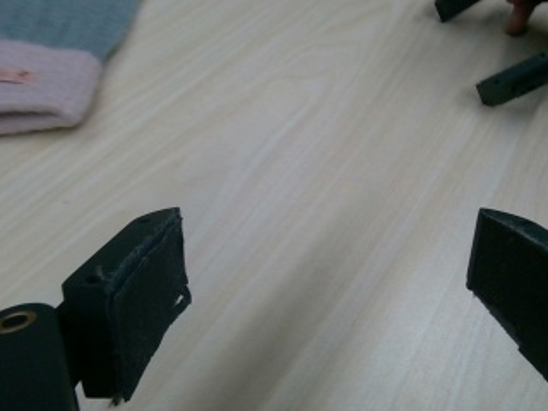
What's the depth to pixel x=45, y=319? roughly 2.5in
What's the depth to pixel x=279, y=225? roughly 7.5in
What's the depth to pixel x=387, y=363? roughly 6.4in
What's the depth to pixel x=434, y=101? roughly 9.6in
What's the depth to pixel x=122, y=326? roughly 2.6in
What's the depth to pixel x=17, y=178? roughly 7.6in
